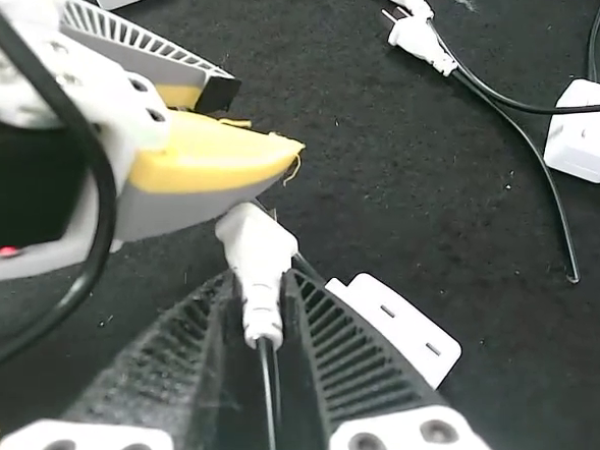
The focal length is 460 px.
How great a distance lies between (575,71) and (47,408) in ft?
1.02

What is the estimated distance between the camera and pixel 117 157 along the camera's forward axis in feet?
0.29

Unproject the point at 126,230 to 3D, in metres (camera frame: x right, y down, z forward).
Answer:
(-0.037, 0.001, 0.099)

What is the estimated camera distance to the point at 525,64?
0.26m

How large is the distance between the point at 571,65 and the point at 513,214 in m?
0.11

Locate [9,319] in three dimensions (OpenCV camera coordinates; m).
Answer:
(-0.122, 0.040, 0.195)

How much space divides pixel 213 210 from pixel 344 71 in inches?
6.63

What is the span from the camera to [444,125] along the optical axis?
245 millimetres

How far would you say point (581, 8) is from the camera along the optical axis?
0.29 meters

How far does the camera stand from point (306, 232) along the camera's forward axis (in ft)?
0.71

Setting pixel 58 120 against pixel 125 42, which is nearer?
pixel 58 120

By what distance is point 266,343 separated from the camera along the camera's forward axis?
0.11 m

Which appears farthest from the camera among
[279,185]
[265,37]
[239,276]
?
[265,37]

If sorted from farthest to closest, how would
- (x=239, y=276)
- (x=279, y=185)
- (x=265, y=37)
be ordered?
(x=265, y=37), (x=279, y=185), (x=239, y=276)

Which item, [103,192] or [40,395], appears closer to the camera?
[103,192]

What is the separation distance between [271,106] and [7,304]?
0.505ft

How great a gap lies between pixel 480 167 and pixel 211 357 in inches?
7.29

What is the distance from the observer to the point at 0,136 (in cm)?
7.4

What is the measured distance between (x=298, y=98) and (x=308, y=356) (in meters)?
0.18

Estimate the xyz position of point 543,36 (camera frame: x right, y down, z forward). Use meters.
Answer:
(0.143, -0.111, 0.275)

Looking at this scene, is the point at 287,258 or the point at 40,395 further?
the point at 40,395

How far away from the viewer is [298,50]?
26.1 cm

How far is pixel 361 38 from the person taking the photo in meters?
0.27
